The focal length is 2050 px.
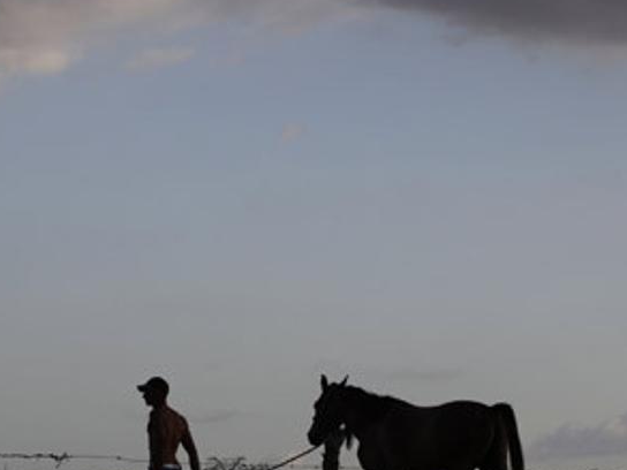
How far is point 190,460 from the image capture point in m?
19.5

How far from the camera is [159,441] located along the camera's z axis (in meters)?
19.2

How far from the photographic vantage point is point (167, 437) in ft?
63.2

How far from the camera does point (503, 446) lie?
2417 centimetres
